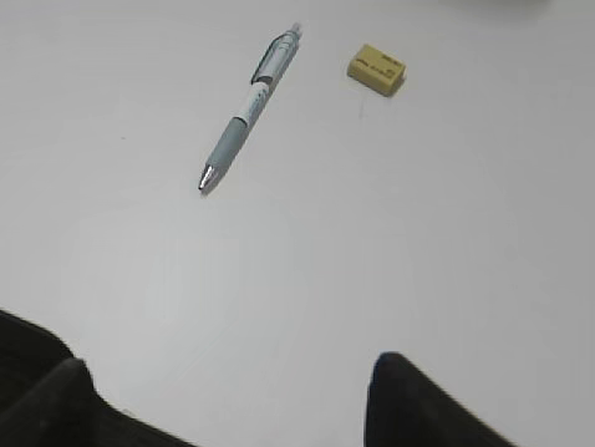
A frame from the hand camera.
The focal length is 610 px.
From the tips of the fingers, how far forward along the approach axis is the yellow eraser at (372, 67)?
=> 31.4 cm.
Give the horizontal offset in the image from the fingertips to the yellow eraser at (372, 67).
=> Right by 9.5 cm.
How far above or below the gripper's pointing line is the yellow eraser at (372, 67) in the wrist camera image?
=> Up by 3.2 cm.
